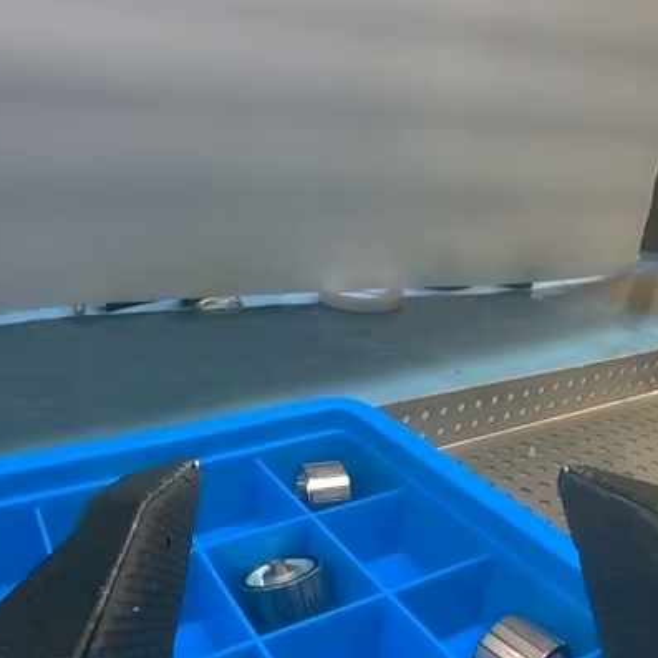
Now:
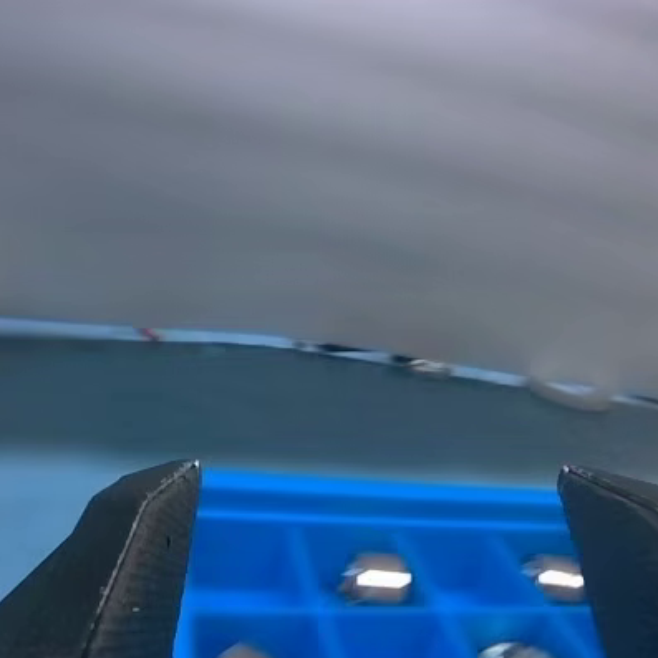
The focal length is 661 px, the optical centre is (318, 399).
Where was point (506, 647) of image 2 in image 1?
[273, 564]
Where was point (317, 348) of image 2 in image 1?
[98, 310]
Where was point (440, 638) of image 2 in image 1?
[201, 575]
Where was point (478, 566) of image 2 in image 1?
[248, 491]
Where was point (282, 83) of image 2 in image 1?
out of view
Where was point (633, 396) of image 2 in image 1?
[422, 288]
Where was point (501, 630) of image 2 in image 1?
[273, 550]
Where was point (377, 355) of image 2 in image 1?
[163, 304]
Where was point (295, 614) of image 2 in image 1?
hidden
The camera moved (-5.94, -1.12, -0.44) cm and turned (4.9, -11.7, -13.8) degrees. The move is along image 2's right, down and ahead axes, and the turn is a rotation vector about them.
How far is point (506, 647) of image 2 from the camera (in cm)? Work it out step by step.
In image 1: (273, 564)
Lens distortion: small
Corrected for the turn = (273, 564) rotated by (-4.9, 11.7, 13.8) degrees = (362, 626)
Disparity in x = 362 - 506 = -144 px
Pixels from centre = 362 - 318 = 44 px
Depth = (focal length · move right - pixels from centre · move ahead) / disparity = (661 · (-5.94) - 44 · (-0.44)) / (-144) = (-3926.34 - (-19.36)) / (-144) = -3906.98 / (-144) = 27.1 cm
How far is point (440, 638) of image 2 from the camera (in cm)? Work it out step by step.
In image 1: (201, 575)
Lens distortion: small
Corrected for the turn = (201, 575) rotated by (-4.9, 11.7, 13.8) degrees = (289, 615)
Disparity in x = 289 - 440 = -151 px
Pixels from centre = 289 - 318 = -29 px
Depth = (focal length · move right - pixels from centre · move ahead) / disparity = (661 · (-5.94) - (-29) · (-0.44)) / (-151) = (-3926.34 - 12.76) / (-151) = -3939.1 / (-151) = 26.1 cm
